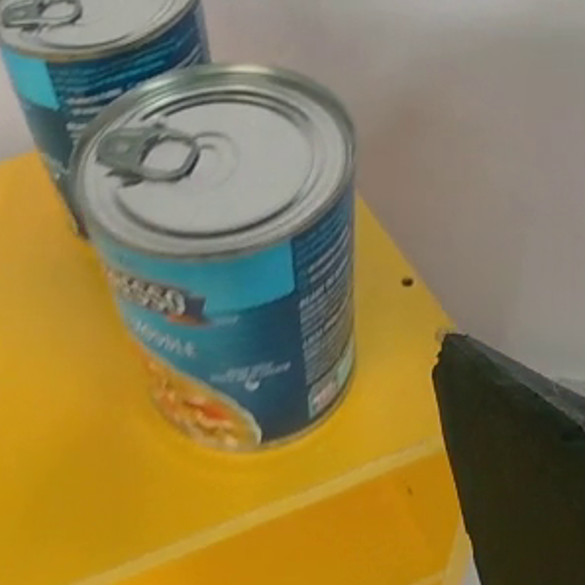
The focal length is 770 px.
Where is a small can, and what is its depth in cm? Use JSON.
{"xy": [212, 179], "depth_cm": 22.6}
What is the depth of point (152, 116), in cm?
24.6
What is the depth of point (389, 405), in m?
0.29
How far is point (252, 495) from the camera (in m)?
0.27
